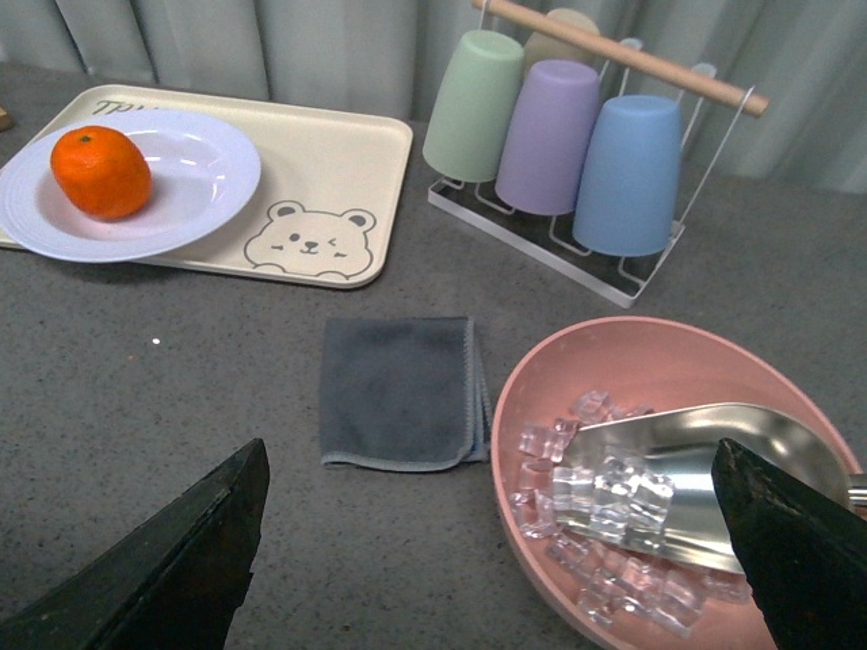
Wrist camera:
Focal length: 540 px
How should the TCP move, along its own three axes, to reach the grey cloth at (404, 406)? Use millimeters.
Measured from the fingertips in the tool frame, the grey cloth at (404, 406) lies 30 millimeters left, 173 millimeters down and 234 millimeters forward.
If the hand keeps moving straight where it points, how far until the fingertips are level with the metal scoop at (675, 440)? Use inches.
Estimated 6.6 inches.
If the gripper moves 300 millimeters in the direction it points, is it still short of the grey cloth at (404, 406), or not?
no
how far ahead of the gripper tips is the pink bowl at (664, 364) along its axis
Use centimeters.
The pink bowl at (664, 364): 22.3 centimeters.
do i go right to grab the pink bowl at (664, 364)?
yes
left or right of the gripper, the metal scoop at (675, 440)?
I'd say right.
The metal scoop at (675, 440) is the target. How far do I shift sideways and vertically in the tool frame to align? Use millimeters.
It's 135 millimeters right and 146 millimeters down in the gripper's frame.
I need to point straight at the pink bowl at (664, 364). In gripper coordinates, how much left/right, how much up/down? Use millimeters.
Aligning the claw with the pink bowl at (664, 364) in the end effector's frame takes 144 millimeters right and 129 millimeters down.
